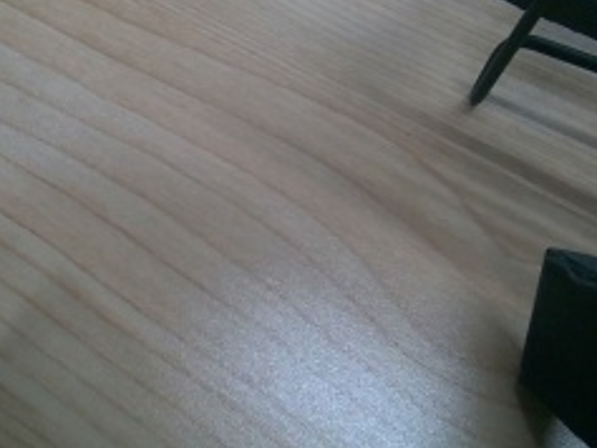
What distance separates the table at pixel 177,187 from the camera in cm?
11.2 centimetres
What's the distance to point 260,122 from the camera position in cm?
12.2 centimetres
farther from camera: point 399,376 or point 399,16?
point 399,16
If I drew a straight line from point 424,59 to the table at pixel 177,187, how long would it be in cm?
6.8 centimetres
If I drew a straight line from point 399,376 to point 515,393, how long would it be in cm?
2.0 centimetres
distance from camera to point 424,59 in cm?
13.7 centimetres
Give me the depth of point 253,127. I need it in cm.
12.1 centimetres
